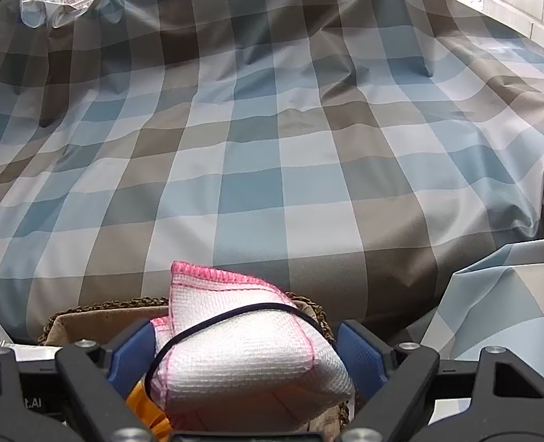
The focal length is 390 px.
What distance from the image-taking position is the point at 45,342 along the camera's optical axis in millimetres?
282

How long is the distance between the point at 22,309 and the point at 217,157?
10.68 inches

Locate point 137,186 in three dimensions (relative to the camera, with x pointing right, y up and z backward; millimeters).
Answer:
(-152, 40, -428)

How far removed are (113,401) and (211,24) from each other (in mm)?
673

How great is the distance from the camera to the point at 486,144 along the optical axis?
408mm

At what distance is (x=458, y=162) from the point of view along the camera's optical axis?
1.288 ft

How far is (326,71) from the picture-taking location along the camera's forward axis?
0.567 meters

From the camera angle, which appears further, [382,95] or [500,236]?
[382,95]

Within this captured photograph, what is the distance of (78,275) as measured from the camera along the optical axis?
13.45 inches

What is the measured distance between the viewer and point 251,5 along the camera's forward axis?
0.608 metres

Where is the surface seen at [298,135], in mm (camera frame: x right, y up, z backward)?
(32, 102, -464)

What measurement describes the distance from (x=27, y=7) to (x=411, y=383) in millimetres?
881

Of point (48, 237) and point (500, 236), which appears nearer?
point (500, 236)

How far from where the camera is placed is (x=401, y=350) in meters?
0.094

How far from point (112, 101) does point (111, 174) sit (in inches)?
9.12

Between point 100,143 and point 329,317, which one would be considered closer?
point 329,317

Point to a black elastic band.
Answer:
[244, 309]

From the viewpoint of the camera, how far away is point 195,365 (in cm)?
11.4
